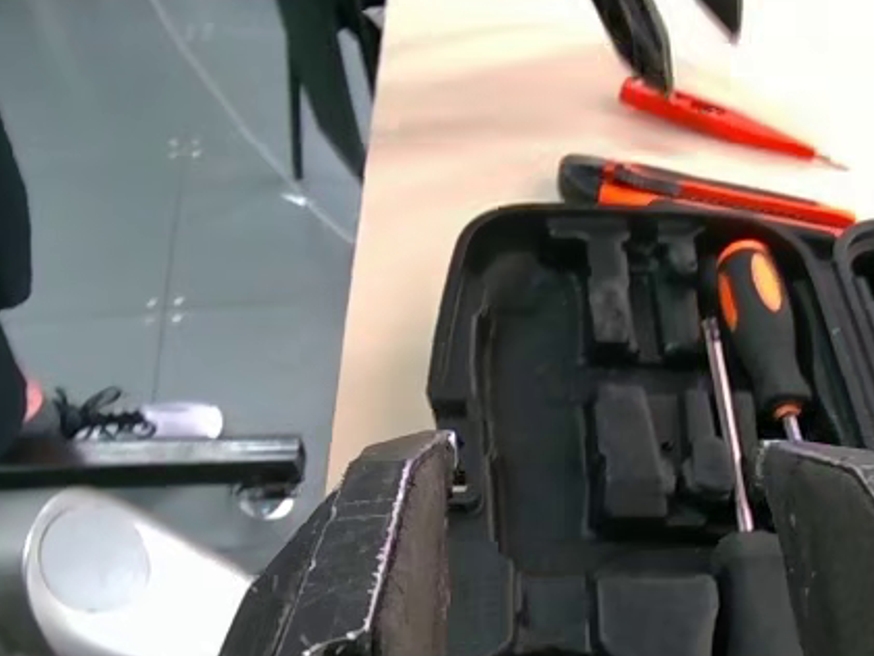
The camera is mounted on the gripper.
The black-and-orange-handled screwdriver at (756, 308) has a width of 0.02 metres.
